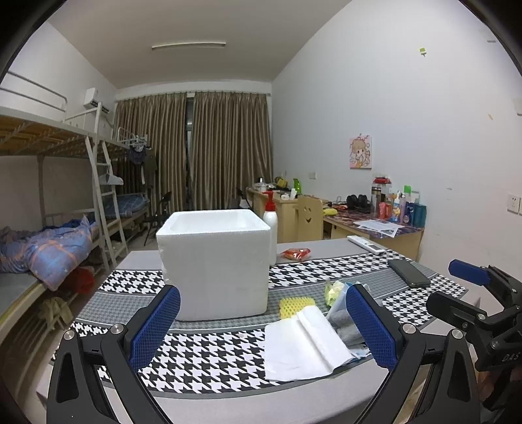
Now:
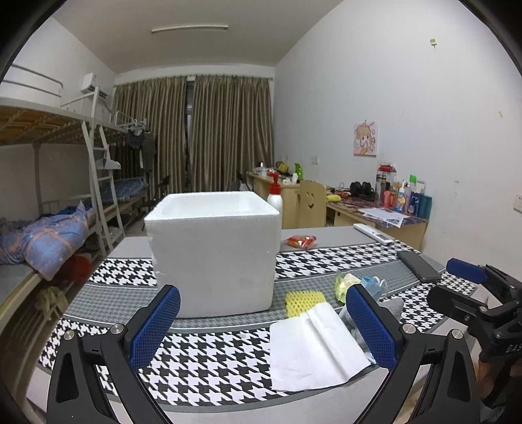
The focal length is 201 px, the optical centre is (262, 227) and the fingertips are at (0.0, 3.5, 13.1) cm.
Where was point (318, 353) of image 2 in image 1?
[306, 349]
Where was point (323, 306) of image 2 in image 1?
[311, 309]
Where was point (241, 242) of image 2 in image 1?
[238, 254]
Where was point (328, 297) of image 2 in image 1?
[319, 302]
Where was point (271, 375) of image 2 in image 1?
[265, 368]
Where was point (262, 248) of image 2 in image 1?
[255, 259]
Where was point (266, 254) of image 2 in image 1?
[260, 264]
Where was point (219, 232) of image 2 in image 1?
[219, 246]
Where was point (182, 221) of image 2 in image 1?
[187, 236]
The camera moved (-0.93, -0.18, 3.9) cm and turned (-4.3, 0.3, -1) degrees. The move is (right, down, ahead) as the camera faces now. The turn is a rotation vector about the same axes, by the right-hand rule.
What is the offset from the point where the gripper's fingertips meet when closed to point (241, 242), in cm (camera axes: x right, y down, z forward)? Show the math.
Same point in image 1: (238, 254)
Lens distortion: small
With the camera's turn undone = (238, 254) rotated by (4.3, -0.3, 1) degrees = (237, 238)
Parallax in x = 237 − 241 = -4 px, too small to triangulate
Depth by eye ≈ 21.4 cm
Right of the camera = (x − centre x) × depth ÷ focal length = (241 − 262) × 21.4 ÷ 201 = -2.2 cm
Down from the camera = (y − centre y) × depth ÷ focal length = (242 − 227) × 21.4 ÷ 201 = 1.6 cm
Offset = (right, down, depth) − fingertips = (-2.2, 1.6, 21.4) − (0.0, 3.5, 13.1) = (-2.2, -1.9, 8.3) cm
Between the fingers? no
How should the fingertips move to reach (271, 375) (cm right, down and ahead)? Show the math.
Same point in image 1: (265, 368)
Lens distortion: too large to triangulate
Depth by eye ≈ 15.8 cm
Right of the camera ≈ 0.9 cm
Down from the camera ≈ 14.6 cm
Offset = (right, down, depth) − fingertips = (0.9, 14.6, 15.8) − (0.0, 3.5, 13.1) = (0.9, 11.1, 2.7) cm
Between the fingers? no
